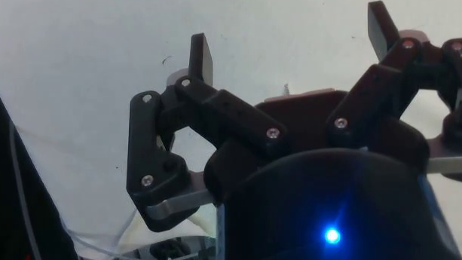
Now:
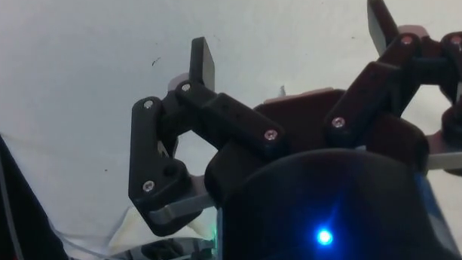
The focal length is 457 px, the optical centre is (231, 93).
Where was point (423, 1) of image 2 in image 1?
[420, 3]
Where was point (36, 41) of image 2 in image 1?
[54, 39]
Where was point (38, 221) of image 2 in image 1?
[49, 219]
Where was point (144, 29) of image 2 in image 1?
[155, 27]
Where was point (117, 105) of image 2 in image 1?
[129, 102]
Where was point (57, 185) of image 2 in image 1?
[69, 182]
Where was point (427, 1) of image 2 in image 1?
[424, 3]
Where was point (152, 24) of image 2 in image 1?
[162, 23]
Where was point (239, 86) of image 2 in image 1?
[244, 84]
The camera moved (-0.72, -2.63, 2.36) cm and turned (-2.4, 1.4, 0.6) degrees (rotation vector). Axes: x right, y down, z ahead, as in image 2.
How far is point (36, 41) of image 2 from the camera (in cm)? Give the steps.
In image 1: (54, 39)
Lens distortion: small
Corrected for the turn = (54, 39) rotated by (2.4, -1.4, -0.6) degrees = (39, 21)
Parallax in y = 21 - 41 = -20 px
Pixels from centre = 21 - 93 = -72 px
Depth = (focal length * move down - pixels from centre * move ahead) / parallax = (457 * (-2.63) - (-72) * 2.36) / (-20) = (-1201.91 - (-169.92)) / (-20) = -1031.99 / (-20) = 51.6 cm
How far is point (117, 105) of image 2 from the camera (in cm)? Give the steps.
In image 1: (129, 102)
Lens distortion: small
Corrected for the turn = (129, 102) rotated by (2.4, -1.4, -0.6) degrees = (117, 84)
Parallax in y = 84 - 105 = -21 px
Pixels from centre = 84 - 93 = -9 px
Depth = (focal length * move down - pixels from centre * move ahead) / parallax = (457 * (-2.63) - (-9) * 2.36) / (-21) = (-1201.91 - (-21.24)) / (-21) = -1180.67 / (-21) = 56.2 cm
